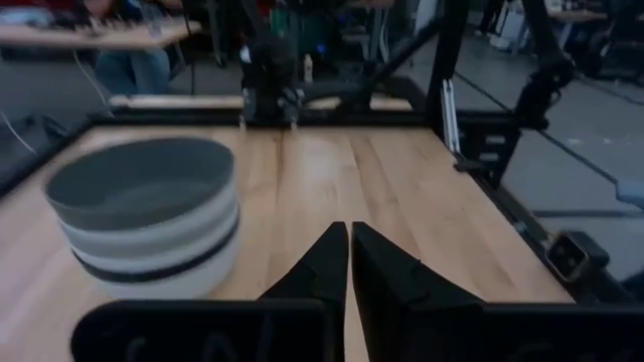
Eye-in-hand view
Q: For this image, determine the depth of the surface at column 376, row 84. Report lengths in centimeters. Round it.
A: approximately 69 centimeters
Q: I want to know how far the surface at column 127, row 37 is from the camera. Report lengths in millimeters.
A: approximately 1805 millimeters
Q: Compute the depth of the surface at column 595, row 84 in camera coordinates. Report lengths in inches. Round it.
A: approximately 169 inches
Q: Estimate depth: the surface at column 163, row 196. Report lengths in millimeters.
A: approximately 351 millimeters
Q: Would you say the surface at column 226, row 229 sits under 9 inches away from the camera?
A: nope
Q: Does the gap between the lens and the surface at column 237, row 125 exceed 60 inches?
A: nope
